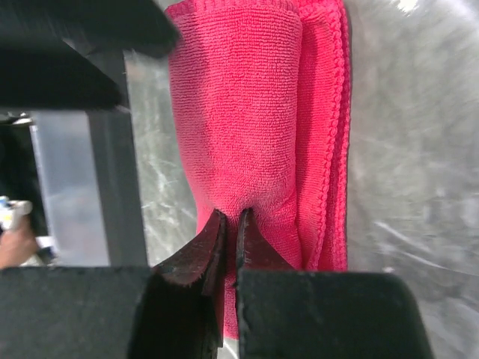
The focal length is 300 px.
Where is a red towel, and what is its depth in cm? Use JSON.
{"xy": [260, 66], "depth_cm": 12.3}
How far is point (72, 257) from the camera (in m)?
0.587
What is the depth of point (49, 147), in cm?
57.9
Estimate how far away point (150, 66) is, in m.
0.259
